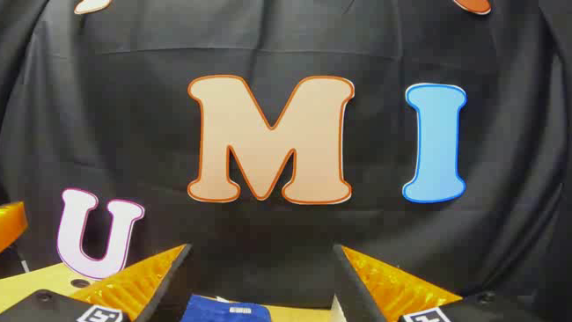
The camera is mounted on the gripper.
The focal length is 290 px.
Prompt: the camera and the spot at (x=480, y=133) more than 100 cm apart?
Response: No

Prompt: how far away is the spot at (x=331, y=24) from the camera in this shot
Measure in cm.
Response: About 63.4 cm

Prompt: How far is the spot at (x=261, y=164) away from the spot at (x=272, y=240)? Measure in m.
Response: About 0.212 m

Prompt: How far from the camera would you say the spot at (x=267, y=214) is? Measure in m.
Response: About 0.649 m

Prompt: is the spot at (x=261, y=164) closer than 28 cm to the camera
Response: No

